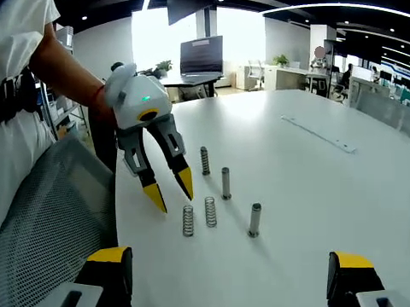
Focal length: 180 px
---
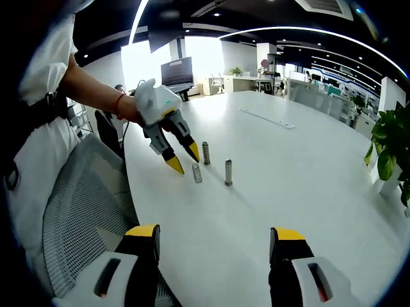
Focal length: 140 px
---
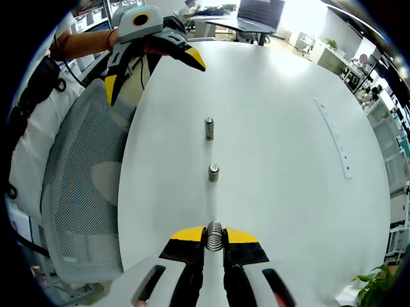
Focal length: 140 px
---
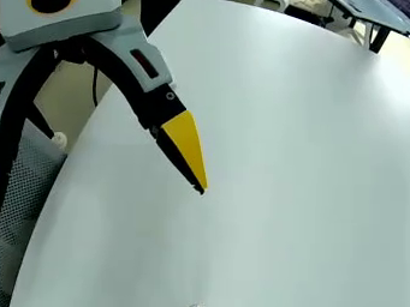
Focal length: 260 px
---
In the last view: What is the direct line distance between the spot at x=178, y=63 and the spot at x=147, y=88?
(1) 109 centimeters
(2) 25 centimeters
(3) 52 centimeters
(2) 25 centimeters
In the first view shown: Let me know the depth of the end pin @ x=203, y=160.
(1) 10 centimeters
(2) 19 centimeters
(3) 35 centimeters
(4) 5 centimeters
(3) 35 centimeters
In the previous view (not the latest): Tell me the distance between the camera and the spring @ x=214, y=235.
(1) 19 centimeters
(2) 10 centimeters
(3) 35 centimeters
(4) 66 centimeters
(2) 10 centimeters
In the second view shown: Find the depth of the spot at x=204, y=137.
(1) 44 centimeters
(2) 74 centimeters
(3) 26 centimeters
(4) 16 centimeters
(1) 44 centimeters
